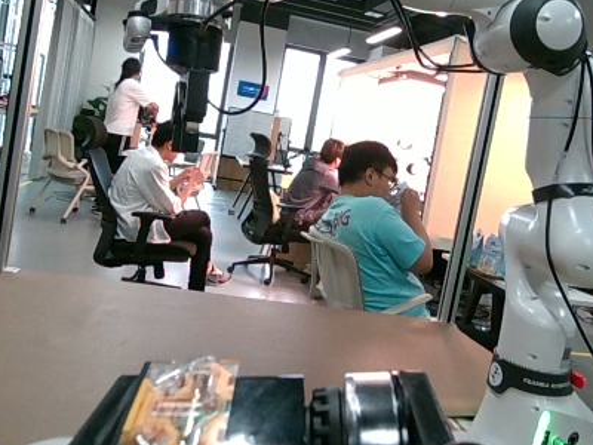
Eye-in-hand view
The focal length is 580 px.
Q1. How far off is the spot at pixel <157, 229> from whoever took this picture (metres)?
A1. ~3.42 m.

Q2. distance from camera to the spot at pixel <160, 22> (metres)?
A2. ~0.68 m.

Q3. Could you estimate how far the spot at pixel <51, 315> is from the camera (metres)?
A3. ~1.19 m.

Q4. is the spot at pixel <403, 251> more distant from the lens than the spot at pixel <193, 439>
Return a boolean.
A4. True

